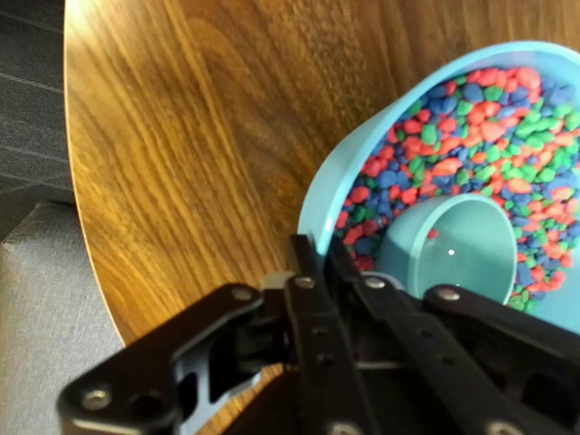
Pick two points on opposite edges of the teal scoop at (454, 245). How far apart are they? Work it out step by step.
True size ≈ 5.7 cm
Edge pixels: (383, 241), (516, 250)
Apparent size = √((516 − 383)² + (250 − 241)²) = 133 px
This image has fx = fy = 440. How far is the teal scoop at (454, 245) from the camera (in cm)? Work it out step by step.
Distance = focal length × true size ÷ apparent size = 440 × 5.7 ÷ 133 = 18.9 cm
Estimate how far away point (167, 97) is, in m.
0.211
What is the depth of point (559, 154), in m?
0.193
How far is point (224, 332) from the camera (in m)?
0.108
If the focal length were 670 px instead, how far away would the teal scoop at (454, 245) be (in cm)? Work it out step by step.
Distance = focal length × true size ÷ apparent size = 670 × 5.7 ÷ 133 = 28.7 cm
